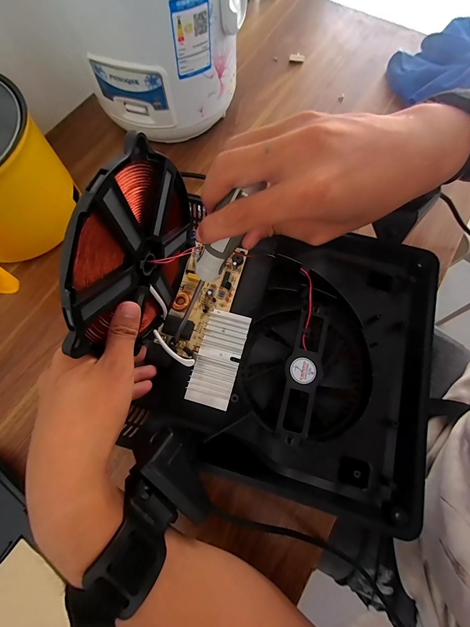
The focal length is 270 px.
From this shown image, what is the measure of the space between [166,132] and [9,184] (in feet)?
0.684

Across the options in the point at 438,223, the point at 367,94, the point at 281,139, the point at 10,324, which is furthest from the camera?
the point at 367,94

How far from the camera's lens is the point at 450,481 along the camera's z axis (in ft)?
0.931

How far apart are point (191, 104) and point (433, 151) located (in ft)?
1.034

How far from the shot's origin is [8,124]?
305 mm

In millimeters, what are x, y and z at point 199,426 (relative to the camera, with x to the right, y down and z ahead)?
(-37, 116, 278)

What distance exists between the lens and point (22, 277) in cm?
34.0

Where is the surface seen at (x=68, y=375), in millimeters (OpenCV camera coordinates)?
(-110, 41, 178)

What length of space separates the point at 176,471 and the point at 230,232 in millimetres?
168

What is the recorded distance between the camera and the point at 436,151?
0.517 feet

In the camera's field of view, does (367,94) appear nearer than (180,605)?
No

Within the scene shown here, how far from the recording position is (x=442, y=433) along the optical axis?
0.387m

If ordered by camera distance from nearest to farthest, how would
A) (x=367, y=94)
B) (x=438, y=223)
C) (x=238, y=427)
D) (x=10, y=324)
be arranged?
(x=238, y=427) → (x=10, y=324) → (x=438, y=223) → (x=367, y=94)

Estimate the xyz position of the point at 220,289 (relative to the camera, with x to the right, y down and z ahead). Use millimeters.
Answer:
(-17, -28, 316)

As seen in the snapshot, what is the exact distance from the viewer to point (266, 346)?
0.278 metres

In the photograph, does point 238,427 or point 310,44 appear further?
point 310,44

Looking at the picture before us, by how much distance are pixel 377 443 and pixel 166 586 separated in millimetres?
213

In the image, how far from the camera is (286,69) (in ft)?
1.549

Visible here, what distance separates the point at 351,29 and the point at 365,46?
51 mm

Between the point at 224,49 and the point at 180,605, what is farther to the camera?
the point at 224,49

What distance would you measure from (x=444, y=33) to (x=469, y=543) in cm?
67.8

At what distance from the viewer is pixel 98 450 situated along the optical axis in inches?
6.17

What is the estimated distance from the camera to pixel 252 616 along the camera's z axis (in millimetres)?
178
